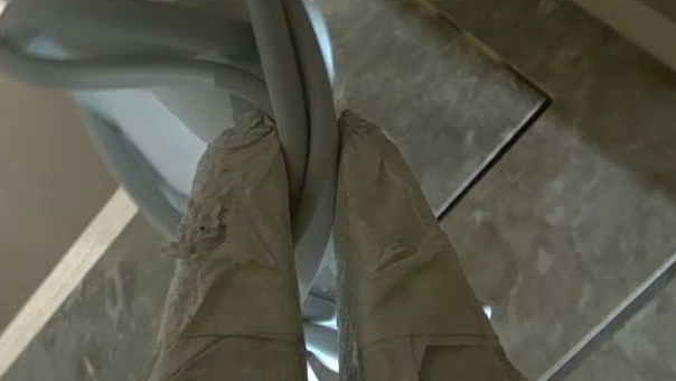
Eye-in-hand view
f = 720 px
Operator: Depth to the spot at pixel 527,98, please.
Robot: 34.9 cm
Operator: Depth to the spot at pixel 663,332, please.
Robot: 30.3 cm
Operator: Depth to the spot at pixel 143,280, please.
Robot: 44.0 cm
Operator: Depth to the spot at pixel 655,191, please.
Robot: 31.5 cm
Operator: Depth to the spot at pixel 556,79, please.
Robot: 34.4 cm
